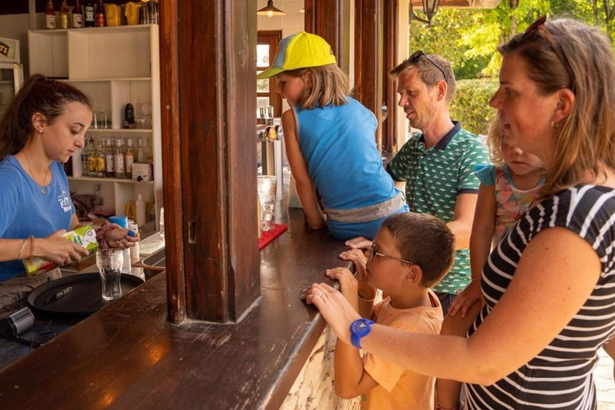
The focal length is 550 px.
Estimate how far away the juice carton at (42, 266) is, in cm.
194.7
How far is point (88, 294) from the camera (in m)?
1.71
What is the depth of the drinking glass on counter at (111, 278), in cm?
170.1
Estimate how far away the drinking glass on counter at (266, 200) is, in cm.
213.7
